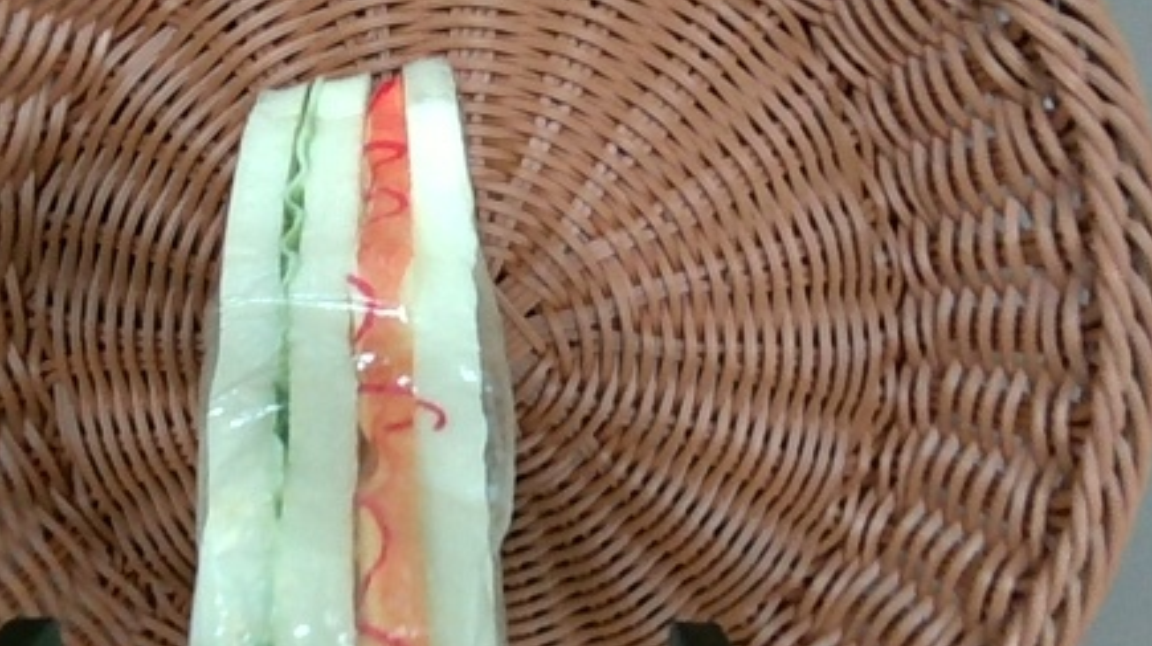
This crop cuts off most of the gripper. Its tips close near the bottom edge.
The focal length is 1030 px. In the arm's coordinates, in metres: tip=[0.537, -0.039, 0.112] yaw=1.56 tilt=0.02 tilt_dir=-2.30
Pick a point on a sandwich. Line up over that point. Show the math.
Sandwich: pixel (353, 454)
Going straight down, the gripper lands at: (373, 639)
Error right in the image ≈ -0.004 m
Error up in the image ≈ 0.025 m
Image right, in the arm's axes = (cos(yaw), sin(yaw)) = (cos(1.56), sin(1.56)) = (0.011, 1.000)
Image up, in the arm's axes = (-sin(yaw), cos(yaw)) = (-1.000, 0.011)
Move = error right * image right + error up * image up = -0.004 * (0.011, 1.000) + 0.025 * (-1.000, 0.011) = (-0.025, -0.004) m
New position = tip + move = (0.537, -0.039) + (-0.025, -0.004) = (0.512, -0.043) m
Distance to move = sqrt((-0.025)^2 + (-0.004)^2) = 0.025 m
Already lined up (within 0.02 m)? 0.025 >= 0.02, so no
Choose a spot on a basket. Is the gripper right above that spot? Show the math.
Basket: pixel (869, 189)
Going straight down, the gripper lands at: (373, 639)
Error right in the image ≈ 0.114 m
Error up in the image ≈ 0.066 m
Image right, in the arm's axes = (cos(yaw), sin(yaw)) = (cos(1.56), sin(1.56)) = (0.011, 1.000)
Image up, in the arm's axes = (-sin(yaw), cos(yaw)) = (-1.000, 0.011)
Move = error right * image right + error up * image up = 0.114 * (0.011, 1.000) + 0.066 * (-1.000, 0.011) = (-0.065, 0.115) m
New position = tip + move = (0.537, -0.039) + (-0.065, 0.115) = (0.472, 0.076) m
Distance to move = sqrt((-0.065)^2 + 0.115^2) = 0.132 m
Lined up (within 0.02 m)? 0.132 >= 0.02, so no
